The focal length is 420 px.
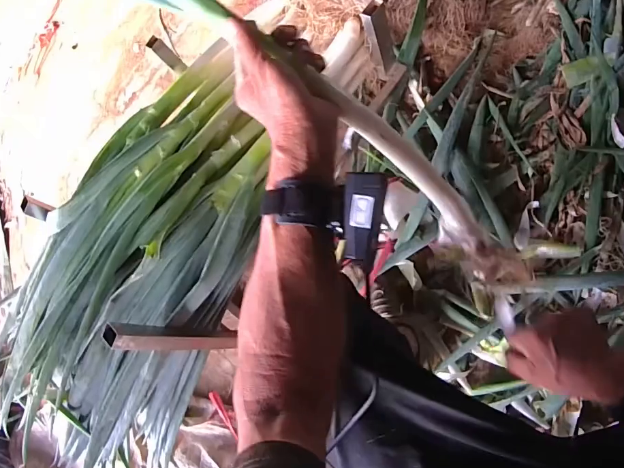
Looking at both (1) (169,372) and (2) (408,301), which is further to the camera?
(2) (408,301)

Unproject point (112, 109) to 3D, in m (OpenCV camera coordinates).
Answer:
(-0.712, -0.386, 1.288)

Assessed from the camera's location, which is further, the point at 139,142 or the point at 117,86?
the point at 117,86

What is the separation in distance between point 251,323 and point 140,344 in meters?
0.301

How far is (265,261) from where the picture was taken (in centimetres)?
33.4

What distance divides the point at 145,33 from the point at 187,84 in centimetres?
83.7

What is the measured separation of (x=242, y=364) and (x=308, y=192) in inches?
5.78

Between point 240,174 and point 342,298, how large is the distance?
0.321 meters

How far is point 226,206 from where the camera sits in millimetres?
611

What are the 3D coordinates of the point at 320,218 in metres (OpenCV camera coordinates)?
(0.007, -0.012, 0.332)

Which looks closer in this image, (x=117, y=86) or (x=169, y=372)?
(x=169, y=372)

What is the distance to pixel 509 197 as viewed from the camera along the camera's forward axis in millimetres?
780

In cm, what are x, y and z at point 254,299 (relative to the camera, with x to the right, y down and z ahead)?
(-4.8, 5.3, 33.4)

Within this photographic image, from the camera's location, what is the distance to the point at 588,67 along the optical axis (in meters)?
0.678

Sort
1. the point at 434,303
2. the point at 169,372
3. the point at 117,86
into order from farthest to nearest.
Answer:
the point at 117,86, the point at 434,303, the point at 169,372

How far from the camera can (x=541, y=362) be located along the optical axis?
34.0 cm

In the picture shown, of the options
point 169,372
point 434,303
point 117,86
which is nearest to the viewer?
point 169,372

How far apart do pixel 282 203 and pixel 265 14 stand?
0.591 m

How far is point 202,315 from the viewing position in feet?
2.089

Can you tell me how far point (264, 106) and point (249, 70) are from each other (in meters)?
0.036

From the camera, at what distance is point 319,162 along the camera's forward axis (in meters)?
0.341

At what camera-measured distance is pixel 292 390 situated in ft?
1.003

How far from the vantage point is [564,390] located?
322 mm
